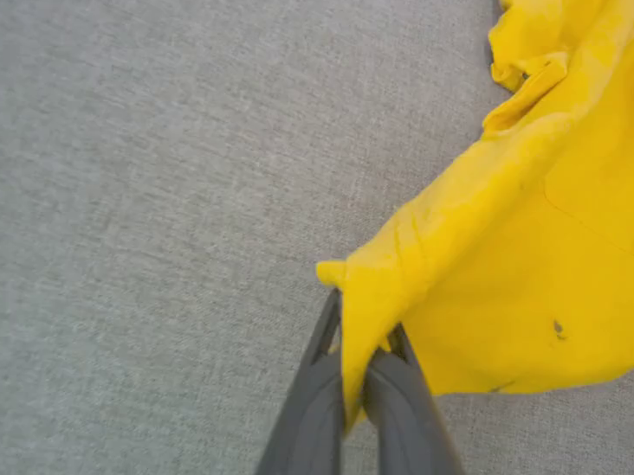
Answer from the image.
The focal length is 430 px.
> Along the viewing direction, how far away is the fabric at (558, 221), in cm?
17.7 cm.
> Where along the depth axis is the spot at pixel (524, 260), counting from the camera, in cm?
16.6 cm.
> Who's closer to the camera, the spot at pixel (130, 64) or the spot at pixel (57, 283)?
The spot at pixel (57, 283).
